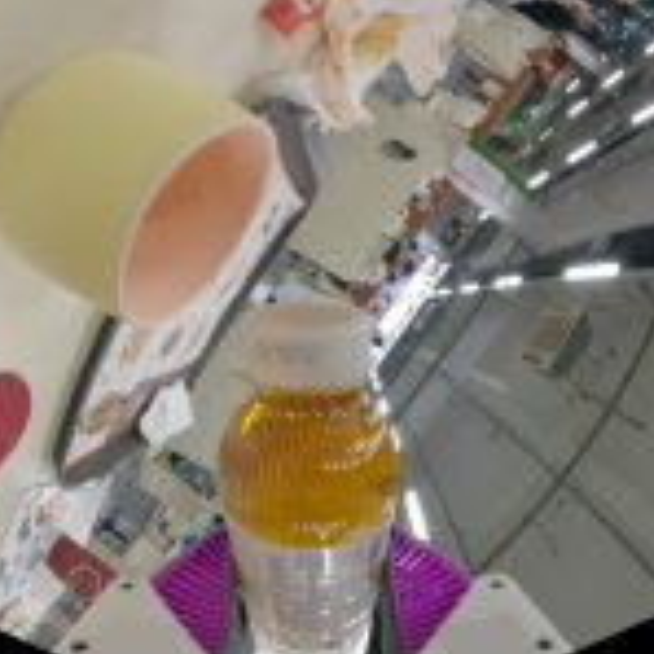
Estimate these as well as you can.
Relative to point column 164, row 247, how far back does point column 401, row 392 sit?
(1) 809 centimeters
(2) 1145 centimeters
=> (1)
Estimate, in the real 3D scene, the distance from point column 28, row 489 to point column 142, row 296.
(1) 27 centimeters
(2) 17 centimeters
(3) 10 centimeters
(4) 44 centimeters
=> (1)
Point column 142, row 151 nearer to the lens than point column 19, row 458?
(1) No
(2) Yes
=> (2)
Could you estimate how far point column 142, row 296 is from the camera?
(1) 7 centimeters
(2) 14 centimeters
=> (2)
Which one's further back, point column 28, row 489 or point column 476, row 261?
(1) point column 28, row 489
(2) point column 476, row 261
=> (2)
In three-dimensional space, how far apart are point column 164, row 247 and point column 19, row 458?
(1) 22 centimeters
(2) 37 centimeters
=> (1)
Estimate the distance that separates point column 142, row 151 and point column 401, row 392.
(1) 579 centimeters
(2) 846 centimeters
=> (2)
